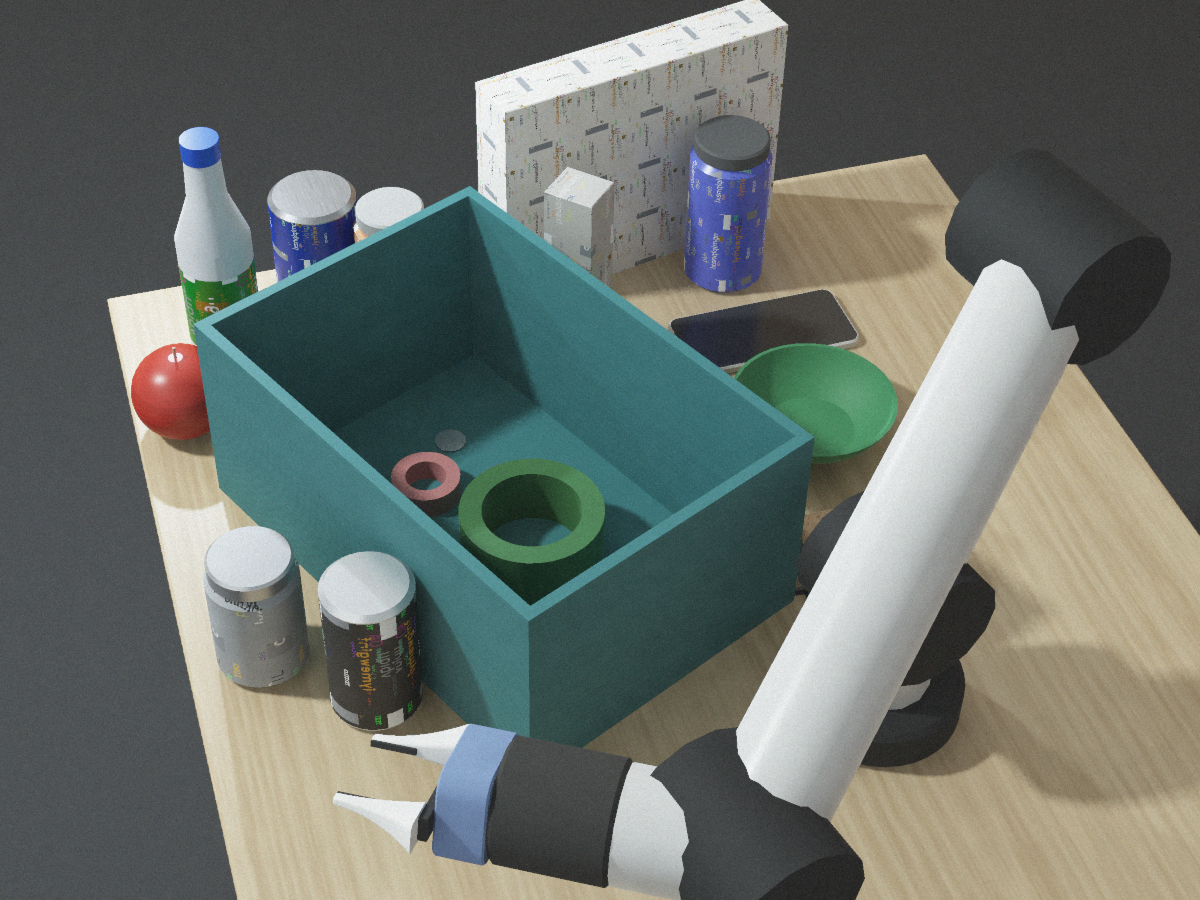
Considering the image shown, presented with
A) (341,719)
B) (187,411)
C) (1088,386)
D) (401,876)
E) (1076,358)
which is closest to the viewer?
(1076,358)

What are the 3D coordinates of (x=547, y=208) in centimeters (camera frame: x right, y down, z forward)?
(-4.1, -19.0, 160.5)

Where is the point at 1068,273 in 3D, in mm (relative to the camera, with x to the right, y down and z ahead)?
(271, -102, 1181)

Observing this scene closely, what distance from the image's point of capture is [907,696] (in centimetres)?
141.2

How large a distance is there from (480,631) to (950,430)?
0.36 meters

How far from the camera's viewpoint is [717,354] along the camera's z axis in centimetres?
172.4

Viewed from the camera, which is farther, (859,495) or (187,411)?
(187,411)

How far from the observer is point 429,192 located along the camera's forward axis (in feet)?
9.50

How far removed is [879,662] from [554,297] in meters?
0.54

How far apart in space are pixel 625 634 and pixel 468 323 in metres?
0.41

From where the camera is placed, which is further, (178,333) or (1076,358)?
(178,333)

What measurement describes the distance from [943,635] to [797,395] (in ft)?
1.26

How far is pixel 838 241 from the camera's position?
185.2 cm

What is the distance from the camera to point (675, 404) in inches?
59.81

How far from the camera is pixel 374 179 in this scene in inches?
114.74

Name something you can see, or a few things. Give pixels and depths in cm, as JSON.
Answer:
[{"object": "phone", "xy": [766, 328], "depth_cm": 175.0}, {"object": "coin", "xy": [450, 441], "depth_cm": 164.7}]

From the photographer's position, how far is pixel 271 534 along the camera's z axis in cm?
142.8

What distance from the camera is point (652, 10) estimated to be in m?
3.25
